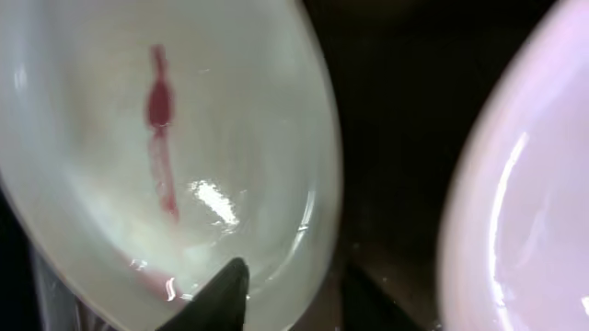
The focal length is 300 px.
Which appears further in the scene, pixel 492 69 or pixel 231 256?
pixel 231 256

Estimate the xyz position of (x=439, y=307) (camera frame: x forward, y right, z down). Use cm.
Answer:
(10.2, 5.1, 4.9)

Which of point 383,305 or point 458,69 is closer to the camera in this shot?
point 383,305

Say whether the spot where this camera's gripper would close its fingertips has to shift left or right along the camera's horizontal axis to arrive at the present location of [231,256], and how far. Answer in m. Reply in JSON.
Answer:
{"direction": "left", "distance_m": 0.024}

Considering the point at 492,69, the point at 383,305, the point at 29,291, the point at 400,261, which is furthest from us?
the point at 29,291

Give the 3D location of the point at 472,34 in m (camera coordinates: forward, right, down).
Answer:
(0.086, 0.053, -0.038)

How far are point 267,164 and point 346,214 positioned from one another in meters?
0.035

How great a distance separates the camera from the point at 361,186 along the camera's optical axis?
0.351ft

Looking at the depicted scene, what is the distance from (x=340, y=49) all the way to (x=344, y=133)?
29mm

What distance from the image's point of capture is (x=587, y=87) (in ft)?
0.240

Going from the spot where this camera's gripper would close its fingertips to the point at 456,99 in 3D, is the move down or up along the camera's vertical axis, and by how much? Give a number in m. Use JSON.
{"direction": "up", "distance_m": 0.055}

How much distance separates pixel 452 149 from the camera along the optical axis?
9.3 centimetres

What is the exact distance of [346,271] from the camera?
85 millimetres

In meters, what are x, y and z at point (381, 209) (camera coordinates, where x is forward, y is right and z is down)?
(0.106, 0.032, 0.016)

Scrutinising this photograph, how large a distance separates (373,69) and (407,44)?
12mm

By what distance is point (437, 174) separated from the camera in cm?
9.6

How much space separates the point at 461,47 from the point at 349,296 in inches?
3.12

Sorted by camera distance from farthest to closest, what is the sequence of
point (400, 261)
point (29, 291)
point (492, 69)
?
point (29, 291), point (400, 261), point (492, 69)

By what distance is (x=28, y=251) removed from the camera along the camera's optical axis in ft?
0.619

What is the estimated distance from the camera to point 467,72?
0.290 feet

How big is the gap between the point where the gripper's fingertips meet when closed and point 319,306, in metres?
0.037

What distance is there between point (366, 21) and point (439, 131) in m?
0.043

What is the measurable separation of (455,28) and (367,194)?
59 millimetres

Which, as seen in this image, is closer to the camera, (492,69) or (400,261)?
(492,69)

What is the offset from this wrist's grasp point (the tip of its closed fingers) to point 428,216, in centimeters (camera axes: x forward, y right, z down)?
(0.4, 4.6, -1.7)

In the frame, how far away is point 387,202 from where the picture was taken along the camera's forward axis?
0.342 ft

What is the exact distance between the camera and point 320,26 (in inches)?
4.06
